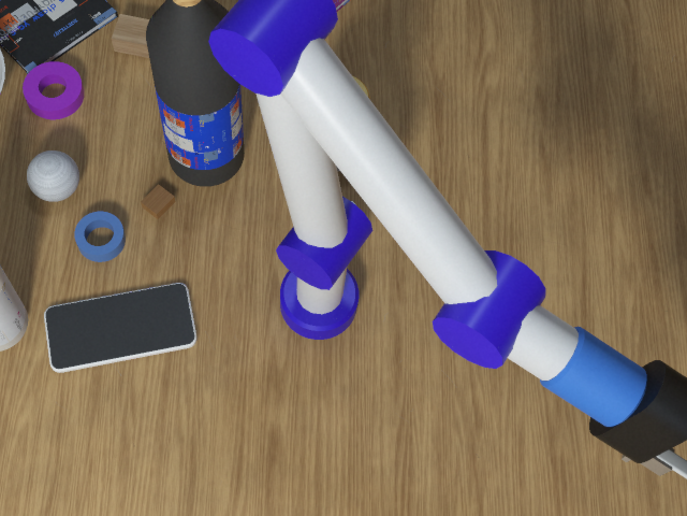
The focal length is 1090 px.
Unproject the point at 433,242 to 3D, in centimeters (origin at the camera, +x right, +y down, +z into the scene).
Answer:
(6.8, -1.2, 82.0)

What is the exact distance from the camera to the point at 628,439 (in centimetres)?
88.8

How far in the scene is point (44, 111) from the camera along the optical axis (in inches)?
49.12

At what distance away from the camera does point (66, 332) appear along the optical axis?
1.152 metres

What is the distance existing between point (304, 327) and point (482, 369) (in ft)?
0.650

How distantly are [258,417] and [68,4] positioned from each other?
563mm

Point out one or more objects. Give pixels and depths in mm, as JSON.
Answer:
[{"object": "ball", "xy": [53, 175], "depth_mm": 1175}]

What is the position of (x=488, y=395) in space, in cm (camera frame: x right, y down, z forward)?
(15.5, 14.6, 115.8)

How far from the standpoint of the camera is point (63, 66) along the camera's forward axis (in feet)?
4.172

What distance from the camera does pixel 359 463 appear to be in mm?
1121

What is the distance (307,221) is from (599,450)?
42.0 cm

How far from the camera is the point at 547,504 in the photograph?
3.657ft

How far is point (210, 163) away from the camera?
46.97 inches

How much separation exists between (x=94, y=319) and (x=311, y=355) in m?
0.235

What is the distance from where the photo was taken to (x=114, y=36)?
50.57 inches
